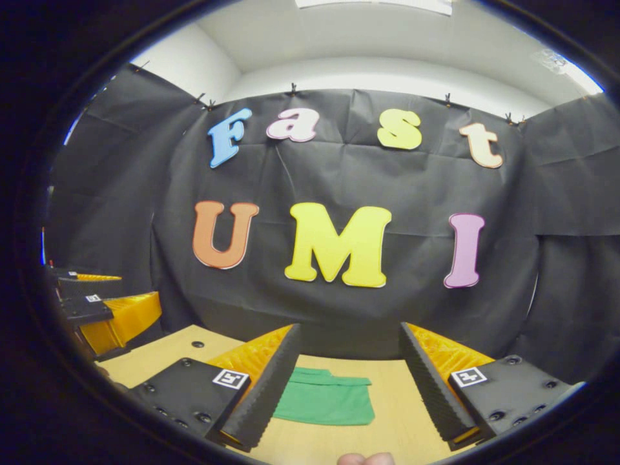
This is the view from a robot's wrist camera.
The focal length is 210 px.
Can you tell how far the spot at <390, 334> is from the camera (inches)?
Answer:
24.3in
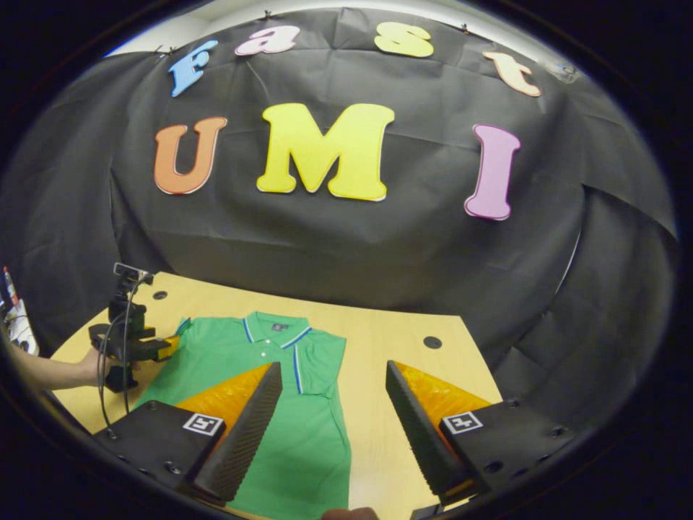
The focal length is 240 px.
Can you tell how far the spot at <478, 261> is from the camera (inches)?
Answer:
24.2in
